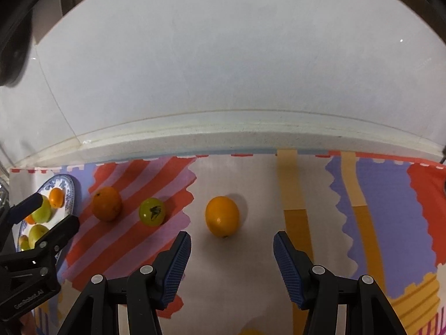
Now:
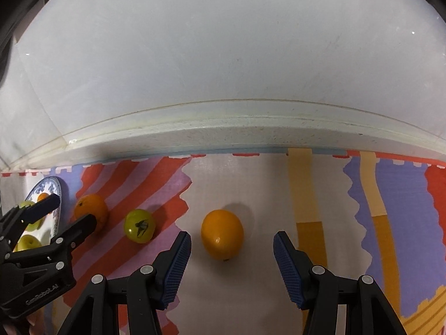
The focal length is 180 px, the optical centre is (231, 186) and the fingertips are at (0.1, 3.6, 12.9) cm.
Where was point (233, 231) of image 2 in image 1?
[231, 213]
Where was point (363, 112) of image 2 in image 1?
[342, 118]
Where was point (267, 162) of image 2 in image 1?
[260, 161]
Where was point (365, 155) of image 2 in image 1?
[345, 154]
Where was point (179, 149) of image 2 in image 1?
[186, 150]
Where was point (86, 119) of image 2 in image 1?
[101, 122]
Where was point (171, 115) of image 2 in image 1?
[179, 122]
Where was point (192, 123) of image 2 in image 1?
[197, 128]
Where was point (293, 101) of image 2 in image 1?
[280, 110]
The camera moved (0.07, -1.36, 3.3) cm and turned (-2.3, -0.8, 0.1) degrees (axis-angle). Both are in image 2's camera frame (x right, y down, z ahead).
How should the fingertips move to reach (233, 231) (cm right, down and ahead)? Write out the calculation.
In image 1: (231, 213)
Lens distortion: small
With the camera's turn undone = (231, 213) rotated by (2.3, 0.8, -0.1) degrees = (234, 206)
Shift in y = 206 - 231 = -25 px
Pixels from centre = 206 - 186 = 20 px
Depth = (focal length * move down - pixels from centre * move ahead) / shift = (180 * (-1.36) - 20 * 3.3) / (-25) = (-244.8 - 66) / (-25) = -310.8 / (-25) = 12.4 cm
Right of the camera = (x - centre x) * depth / focal length = (233 - 231) * 12.4 / 180 = 0.1 cm
Down from the camera = (y - centre y) * depth / focal length = (231 - 186) * 12.4 / 180 = 3.1 cm
Offset = (right, down, depth) - fingertips = (0.1, 3.1, 12.4) - (0.1, 3.6, 12.9) = (0.0, -0.5, -0.5) cm
Between the fingers? yes
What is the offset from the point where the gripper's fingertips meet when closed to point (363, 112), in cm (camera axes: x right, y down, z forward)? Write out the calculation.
In image 1: (342, 118)
Lens distortion: too large to triangulate
Estimated depth ≈ 13.4 cm
Right of the camera ≈ 13.4 cm
Down from the camera ≈ -7.4 cm
Offset = (right, down, depth) - fingertips = (13.4, -7.4, 13.4) - (0.1, 3.6, 12.9) = (13.3, -11.0, 0.5) cm
Between the fingers? no
